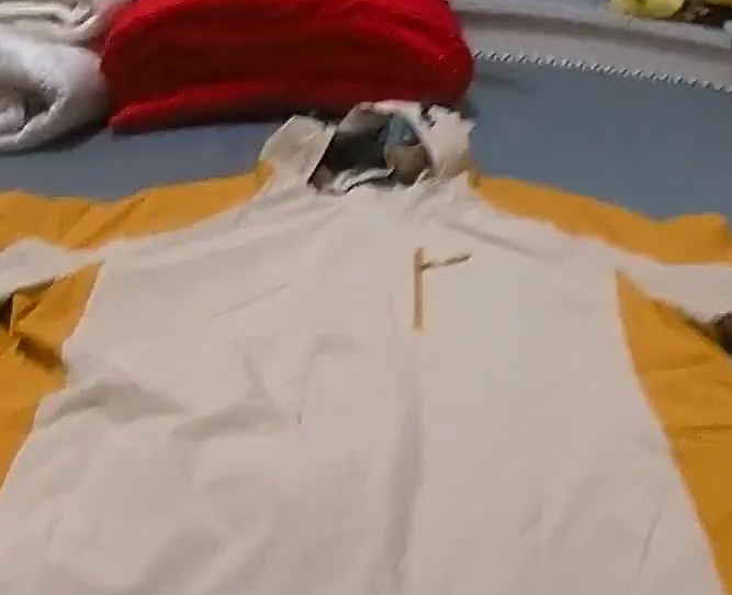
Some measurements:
Q1. Tell me the distance from the viewpoint to the point at (570, 527). Answer in a sentence.
A1. The image puts the point at (570, 527) at a depth of 358 mm.

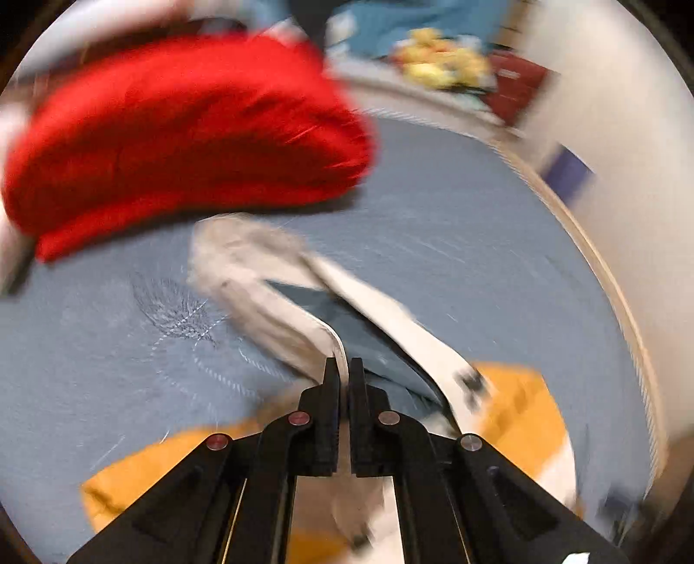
Q2. Tell me the distance from the viewpoint to the point at (528, 188). Answer in a sentence.
A2. The image puts the point at (528, 188) at a depth of 771 mm.

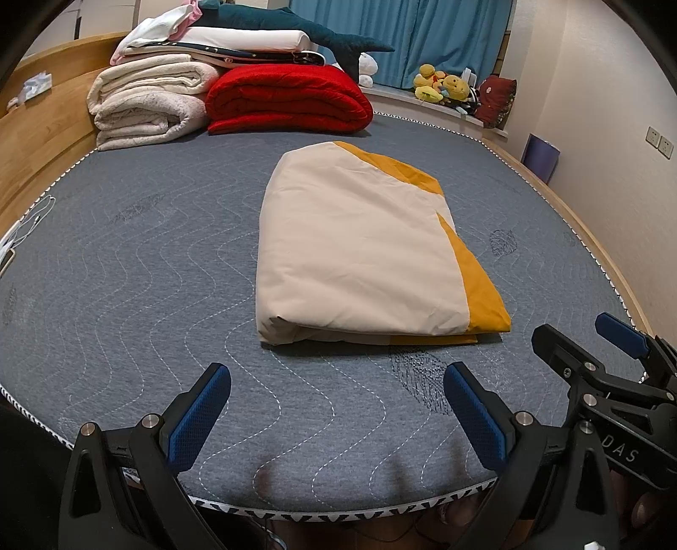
Q3. Tell me the distance from the viewpoint to the point at (402, 142). Answer in a sentence.
A3. The image puts the point at (402, 142) at a depth of 853 mm.

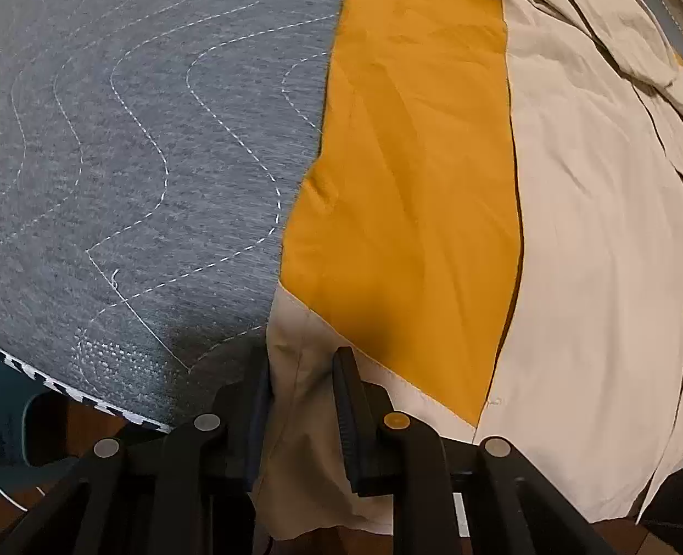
Q4. Tell me the distance from the viewpoint to the point at (265, 198). Answer in a sentence.
A4. The image puts the point at (265, 198) at a depth of 144 mm.

